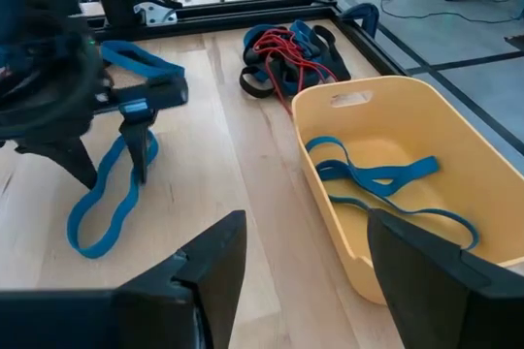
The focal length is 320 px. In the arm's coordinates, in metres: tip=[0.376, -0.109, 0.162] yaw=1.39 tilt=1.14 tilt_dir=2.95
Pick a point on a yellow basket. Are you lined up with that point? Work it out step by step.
Yellow basket: pixel (488, 194)
Spot straight below the gripper: below the image
Gap right in the image: about 0.170 m
Gap up in the image: about 0.105 m
Image right, in the arm's axes = (cos(yaw), sin(yaw)) = (cos(1.39), sin(1.39)) = (0.180, 0.984)
Image up, in the arm's axes = (-sin(yaw), cos(yaw)) = (-0.984, 0.180)
Move = gap right * image right + gap up * image up = 0.170 * (0.180, 0.984) + 0.105 * (-0.984, 0.180) = (-0.073, 0.186) m
Goal = tip + move = (0.376, -0.109) + (-0.073, 0.186) = (0.303, 0.077) m
Distance to move = sqrt((-0.073)^2 + 0.186^2) = 0.200 m
Lined up (within 0.02 m)? 0.200 >= 0.02, so no
